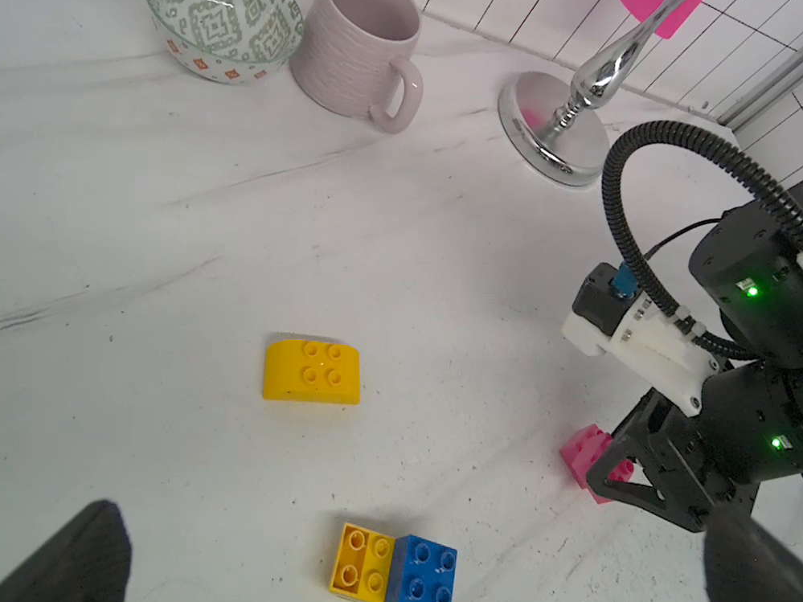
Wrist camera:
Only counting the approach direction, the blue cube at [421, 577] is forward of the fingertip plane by 12.1 centimetres.
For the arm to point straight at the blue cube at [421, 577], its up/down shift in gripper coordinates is 20.8 centimetres down.
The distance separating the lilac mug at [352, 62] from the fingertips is 39.4 centimetres.
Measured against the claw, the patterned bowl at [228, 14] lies left.
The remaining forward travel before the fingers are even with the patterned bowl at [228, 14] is 40.8 centimetres.
